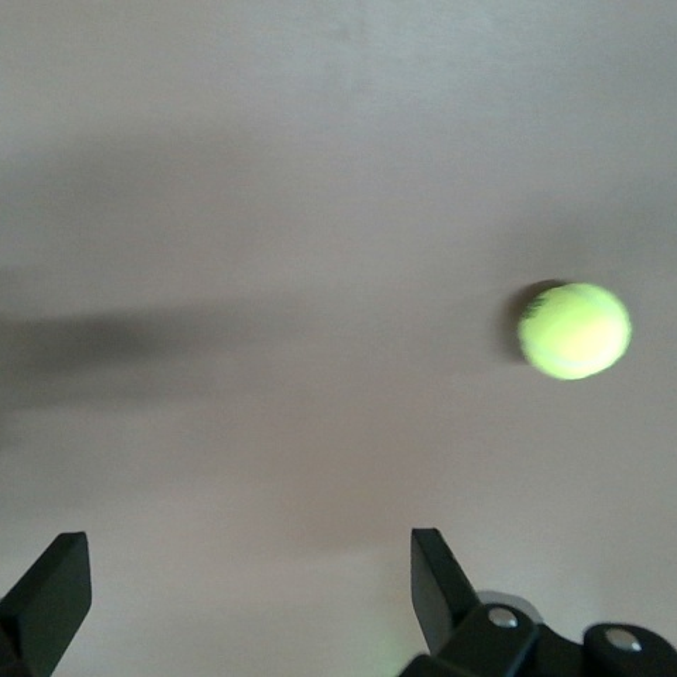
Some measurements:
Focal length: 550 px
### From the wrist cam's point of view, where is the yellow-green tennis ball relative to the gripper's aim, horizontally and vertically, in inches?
Right: 8.1 inches and up: 1.8 inches.

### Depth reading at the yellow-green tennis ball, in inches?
Approximately 14.3 inches.

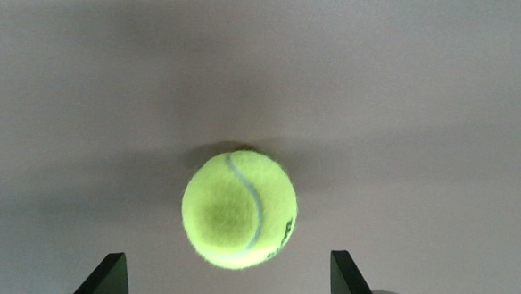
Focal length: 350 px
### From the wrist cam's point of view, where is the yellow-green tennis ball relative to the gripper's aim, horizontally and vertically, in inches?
Right: 0.2 inches and up: 0.9 inches.

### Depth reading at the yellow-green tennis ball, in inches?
Approximately 7.1 inches.

